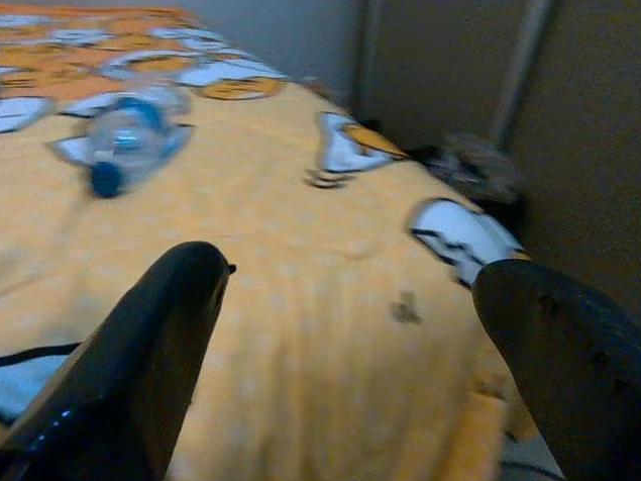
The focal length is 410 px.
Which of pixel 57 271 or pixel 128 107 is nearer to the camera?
pixel 57 271

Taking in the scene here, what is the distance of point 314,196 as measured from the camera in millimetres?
367

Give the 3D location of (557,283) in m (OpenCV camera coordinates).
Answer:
(0.045, 0.008, 0.078)

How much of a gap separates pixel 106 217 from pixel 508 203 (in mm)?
931

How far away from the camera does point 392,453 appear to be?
0.334 metres

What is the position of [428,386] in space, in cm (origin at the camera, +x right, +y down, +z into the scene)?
(8.5, 11.5, 32.5)

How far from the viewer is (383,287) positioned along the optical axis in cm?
31.0

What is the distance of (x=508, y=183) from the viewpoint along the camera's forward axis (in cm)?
104.2

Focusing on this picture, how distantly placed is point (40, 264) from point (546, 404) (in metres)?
0.309

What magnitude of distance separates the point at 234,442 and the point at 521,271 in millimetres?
215

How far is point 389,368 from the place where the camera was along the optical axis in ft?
0.984

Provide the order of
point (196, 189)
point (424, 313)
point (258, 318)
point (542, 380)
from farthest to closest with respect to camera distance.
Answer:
point (196, 189) → point (424, 313) → point (258, 318) → point (542, 380)

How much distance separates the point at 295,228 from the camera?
0.331 m

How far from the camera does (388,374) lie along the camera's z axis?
0.300 meters

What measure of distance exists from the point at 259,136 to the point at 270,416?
11.78 inches

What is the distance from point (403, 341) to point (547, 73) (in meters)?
0.965

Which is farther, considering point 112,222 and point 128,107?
point 128,107

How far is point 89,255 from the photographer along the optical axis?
0.950ft

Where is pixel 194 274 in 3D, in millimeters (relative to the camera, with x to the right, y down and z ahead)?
(-26, 7, 84)

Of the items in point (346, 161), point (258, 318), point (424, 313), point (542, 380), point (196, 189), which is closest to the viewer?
point (542, 380)

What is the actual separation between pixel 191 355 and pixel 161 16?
128.6 cm

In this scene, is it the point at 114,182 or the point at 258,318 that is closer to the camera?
the point at 258,318

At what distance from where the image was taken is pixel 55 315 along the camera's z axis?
25.1cm
